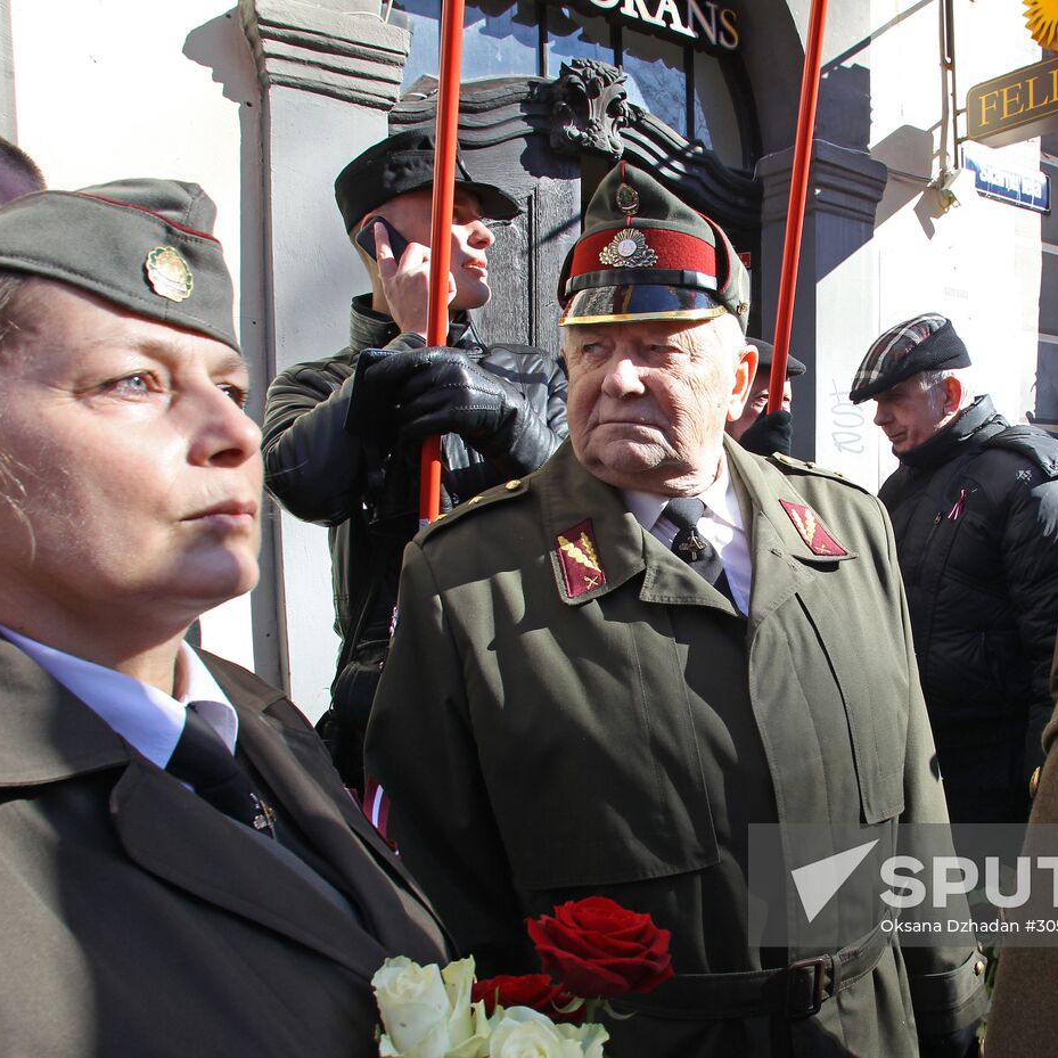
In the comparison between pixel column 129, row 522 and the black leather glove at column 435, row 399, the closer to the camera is pixel column 129, row 522.
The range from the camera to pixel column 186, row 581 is 79.8 cm.
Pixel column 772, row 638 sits 122.3 cm from the camera.
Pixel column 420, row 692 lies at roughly 119.5 cm from the camera.
